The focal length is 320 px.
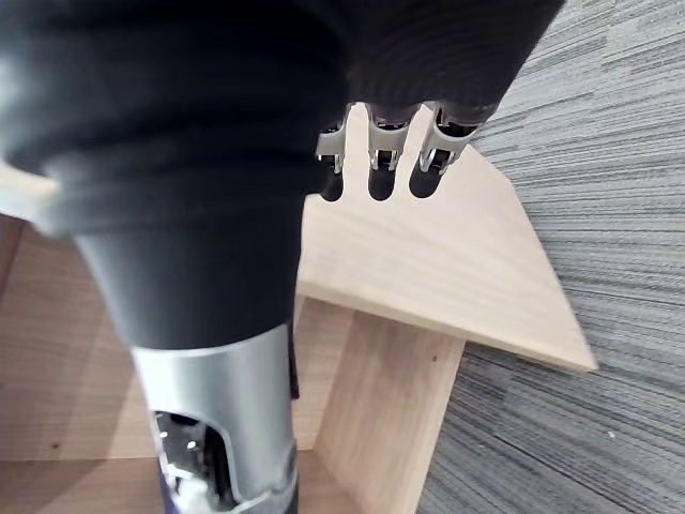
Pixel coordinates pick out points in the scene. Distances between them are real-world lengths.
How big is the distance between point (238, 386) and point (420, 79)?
0.257ft

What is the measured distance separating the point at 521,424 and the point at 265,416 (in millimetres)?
714

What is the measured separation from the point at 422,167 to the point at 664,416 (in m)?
0.601

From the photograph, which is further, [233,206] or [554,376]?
[554,376]

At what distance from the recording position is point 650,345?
1.633 ft

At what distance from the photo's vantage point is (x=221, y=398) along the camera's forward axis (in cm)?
6.2

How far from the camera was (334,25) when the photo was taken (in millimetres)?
56

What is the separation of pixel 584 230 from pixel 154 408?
2.512 feet

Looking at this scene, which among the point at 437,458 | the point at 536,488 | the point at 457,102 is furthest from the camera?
the point at 437,458

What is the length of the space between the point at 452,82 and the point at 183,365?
8.6 cm

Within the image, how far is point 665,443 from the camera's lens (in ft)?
1.476

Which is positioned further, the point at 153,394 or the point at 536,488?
the point at 536,488

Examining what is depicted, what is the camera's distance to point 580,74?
0.701 metres

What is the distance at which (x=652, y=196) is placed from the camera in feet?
1.788

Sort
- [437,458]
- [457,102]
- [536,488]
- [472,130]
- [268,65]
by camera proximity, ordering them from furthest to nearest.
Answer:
[437,458] > [536,488] > [472,130] > [457,102] > [268,65]

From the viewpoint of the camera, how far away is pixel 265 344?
67 mm

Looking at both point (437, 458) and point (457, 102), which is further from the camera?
point (437, 458)

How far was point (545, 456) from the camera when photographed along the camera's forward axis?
56.9 cm

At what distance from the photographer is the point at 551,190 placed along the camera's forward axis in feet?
2.268

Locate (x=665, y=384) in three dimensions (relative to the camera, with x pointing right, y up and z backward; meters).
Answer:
(0.496, -0.173, -0.469)

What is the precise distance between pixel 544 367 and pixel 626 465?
180 mm

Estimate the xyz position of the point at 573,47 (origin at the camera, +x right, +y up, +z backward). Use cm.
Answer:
(55.2, 51.1, -72.9)

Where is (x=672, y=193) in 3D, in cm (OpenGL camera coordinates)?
(56.4, 12.7, -52.2)
